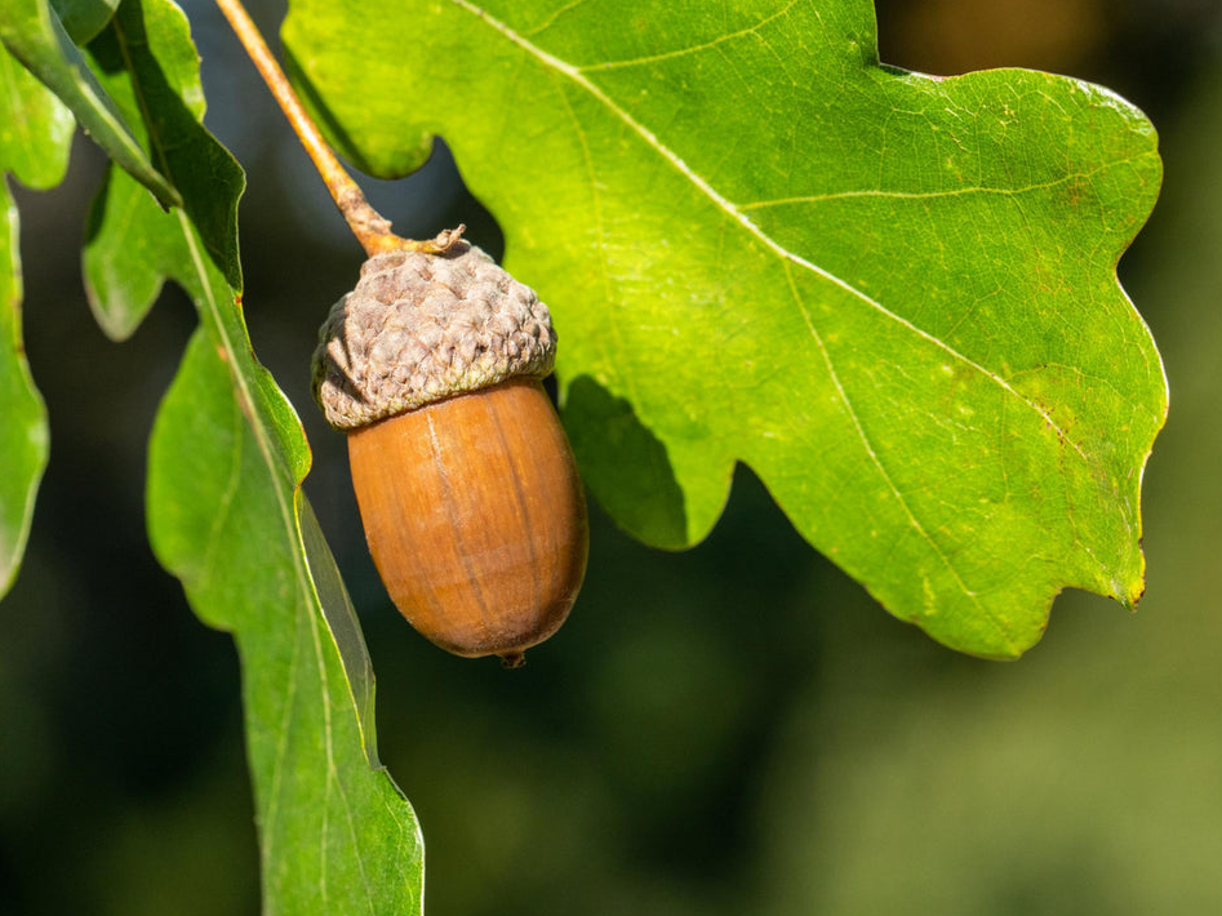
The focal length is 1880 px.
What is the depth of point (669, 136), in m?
0.136
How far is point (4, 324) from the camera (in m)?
0.139
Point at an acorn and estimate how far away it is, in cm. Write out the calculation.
Position in the image: (458, 449)
Endpoints: (404, 252), (514, 665)
Span in pixels = √((514 - 404)² + (665 - 252)²) = 427 px
Actual span ≈ 3.0 cm
Distance from the camera = focal length × actual span / span in pixels = 1880 × 3.0 / 427 = 13.2 cm
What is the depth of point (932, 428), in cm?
13.3
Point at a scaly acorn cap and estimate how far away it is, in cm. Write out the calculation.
Position in the image: (426, 336)
Endpoints: (314, 370), (546, 305)
Span in pixels = √((546 - 314)² + (370 - 305)²) = 241 px
Actual span ≈ 1.7 cm
Distance from the camera = focal length × actual span / span in pixels = 1880 × 1.7 / 241 = 13.3 cm
